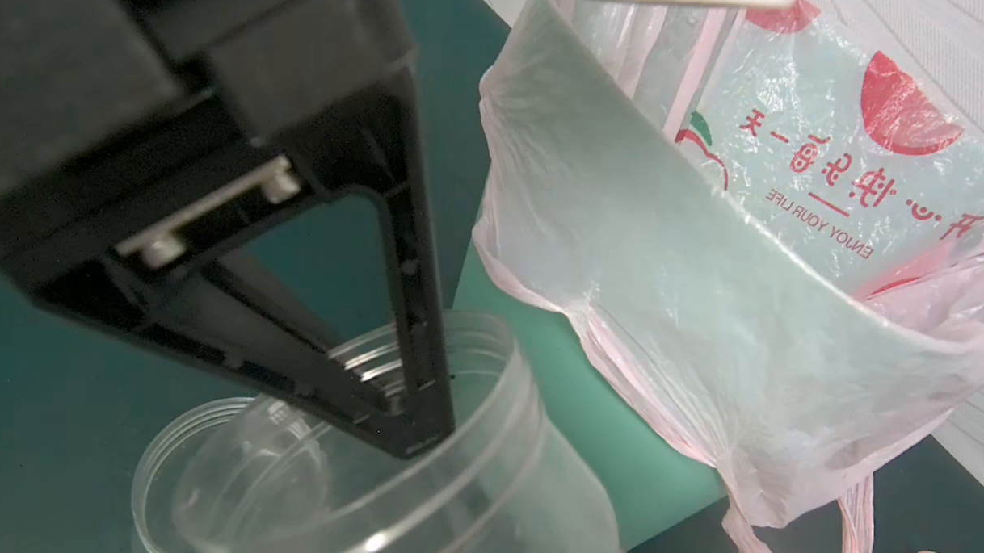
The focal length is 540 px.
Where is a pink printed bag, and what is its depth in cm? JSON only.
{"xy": [800, 263], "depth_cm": 14.6}
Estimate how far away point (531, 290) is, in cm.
20.5
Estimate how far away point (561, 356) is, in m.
0.233
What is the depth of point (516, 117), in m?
0.210
